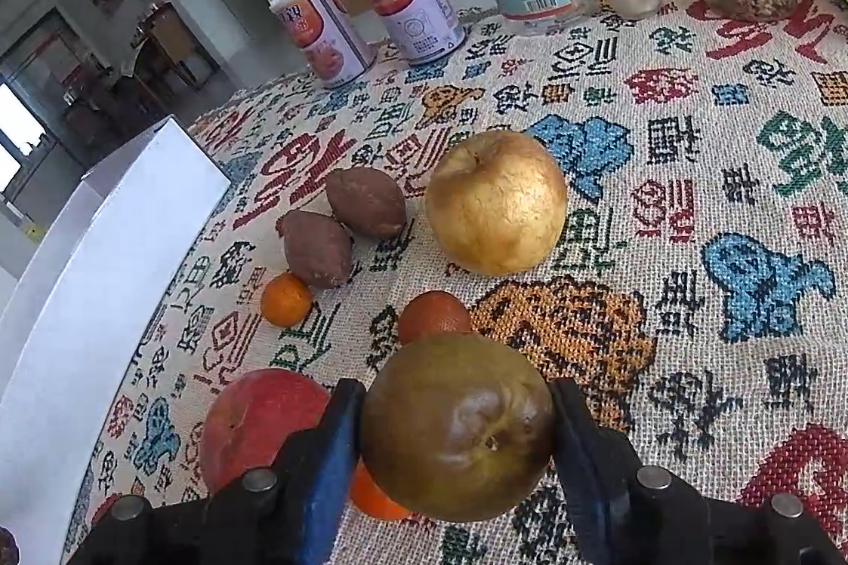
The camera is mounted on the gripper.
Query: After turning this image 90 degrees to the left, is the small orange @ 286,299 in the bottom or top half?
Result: Bottom
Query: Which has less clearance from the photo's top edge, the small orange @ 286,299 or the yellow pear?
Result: The yellow pear
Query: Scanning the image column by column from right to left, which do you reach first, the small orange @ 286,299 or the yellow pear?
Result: The yellow pear
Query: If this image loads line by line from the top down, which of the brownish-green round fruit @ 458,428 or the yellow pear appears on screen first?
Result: The yellow pear
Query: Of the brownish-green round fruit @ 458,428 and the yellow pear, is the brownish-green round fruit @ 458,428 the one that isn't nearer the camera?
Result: No
